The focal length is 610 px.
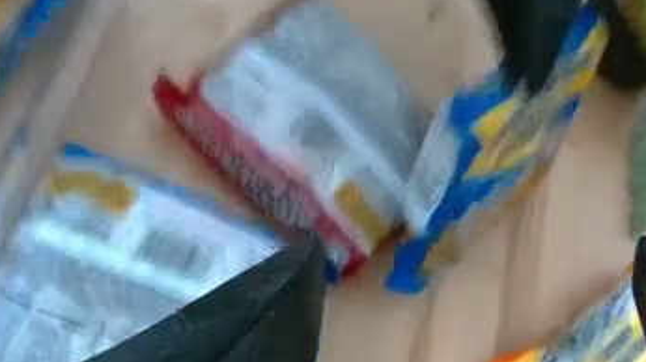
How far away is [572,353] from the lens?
29.2 cm

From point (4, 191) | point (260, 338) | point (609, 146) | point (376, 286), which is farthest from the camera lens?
point (609, 146)

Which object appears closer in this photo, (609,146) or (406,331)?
(406,331)

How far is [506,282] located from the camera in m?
0.332

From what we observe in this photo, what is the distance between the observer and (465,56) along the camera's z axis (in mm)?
384

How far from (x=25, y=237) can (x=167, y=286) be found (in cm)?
5.4

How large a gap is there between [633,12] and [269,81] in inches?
9.38

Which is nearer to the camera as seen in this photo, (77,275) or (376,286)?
(77,275)

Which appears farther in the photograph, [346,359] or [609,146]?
[609,146]

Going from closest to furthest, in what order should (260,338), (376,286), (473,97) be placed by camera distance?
(260,338) < (473,97) < (376,286)

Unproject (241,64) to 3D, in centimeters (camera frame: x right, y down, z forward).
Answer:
(-3.7, -5.6, 29.8)

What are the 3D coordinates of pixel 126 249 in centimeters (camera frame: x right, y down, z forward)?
(-7.5, 2.7, 25.4)

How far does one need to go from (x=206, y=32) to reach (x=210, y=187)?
88 mm

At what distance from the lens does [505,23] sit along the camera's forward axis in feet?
0.792

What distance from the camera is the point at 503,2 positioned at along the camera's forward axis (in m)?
0.239

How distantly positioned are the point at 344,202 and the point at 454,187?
2.49 inches

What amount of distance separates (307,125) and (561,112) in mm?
122

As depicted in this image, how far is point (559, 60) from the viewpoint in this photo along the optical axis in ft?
0.817

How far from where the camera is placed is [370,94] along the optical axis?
308 millimetres

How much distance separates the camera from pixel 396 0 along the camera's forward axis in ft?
1.257

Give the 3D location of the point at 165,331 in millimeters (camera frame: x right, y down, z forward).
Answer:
(-18, 18, 77)

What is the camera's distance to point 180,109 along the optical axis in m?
0.288

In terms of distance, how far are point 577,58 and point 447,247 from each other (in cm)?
10.7
